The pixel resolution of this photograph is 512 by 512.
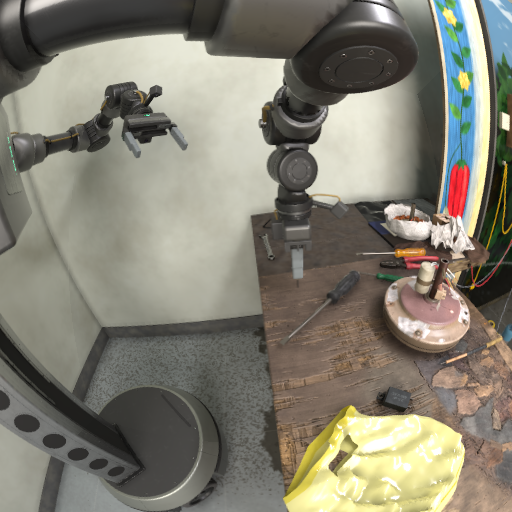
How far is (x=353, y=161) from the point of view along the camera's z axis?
3.002 feet

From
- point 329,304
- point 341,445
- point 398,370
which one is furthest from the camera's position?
point 329,304

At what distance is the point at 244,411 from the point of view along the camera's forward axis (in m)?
0.917

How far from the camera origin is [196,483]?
491 millimetres

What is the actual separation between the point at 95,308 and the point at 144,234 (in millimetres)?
687

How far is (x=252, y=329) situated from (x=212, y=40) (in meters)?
1.373

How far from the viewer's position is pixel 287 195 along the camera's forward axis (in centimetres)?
38.3

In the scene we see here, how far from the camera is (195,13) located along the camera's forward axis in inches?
2.98

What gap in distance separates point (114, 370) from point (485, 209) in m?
2.125

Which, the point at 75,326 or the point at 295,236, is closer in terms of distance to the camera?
the point at 295,236

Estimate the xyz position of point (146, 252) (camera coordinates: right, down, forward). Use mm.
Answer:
(-530, -17, 1074)

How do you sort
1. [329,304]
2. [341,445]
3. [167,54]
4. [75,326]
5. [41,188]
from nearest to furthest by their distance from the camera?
[341,445] < [329,304] < [167,54] < [41,188] < [75,326]

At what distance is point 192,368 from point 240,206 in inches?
34.19

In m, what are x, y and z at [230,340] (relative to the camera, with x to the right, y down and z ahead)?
(-0.145, 0.481, 1.299)

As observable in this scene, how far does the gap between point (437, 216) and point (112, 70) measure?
137.8 cm

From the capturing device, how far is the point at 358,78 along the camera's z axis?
0.136 m

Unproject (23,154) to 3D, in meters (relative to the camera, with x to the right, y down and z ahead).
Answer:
(-0.615, -0.268, 0.375)

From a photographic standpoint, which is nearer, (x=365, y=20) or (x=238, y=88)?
(x=365, y=20)

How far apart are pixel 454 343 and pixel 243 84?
98.9 cm

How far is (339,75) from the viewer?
5.29 inches

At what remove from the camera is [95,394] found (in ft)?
3.215

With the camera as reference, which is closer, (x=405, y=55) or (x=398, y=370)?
(x=405, y=55)

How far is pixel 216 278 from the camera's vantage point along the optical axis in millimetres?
1176
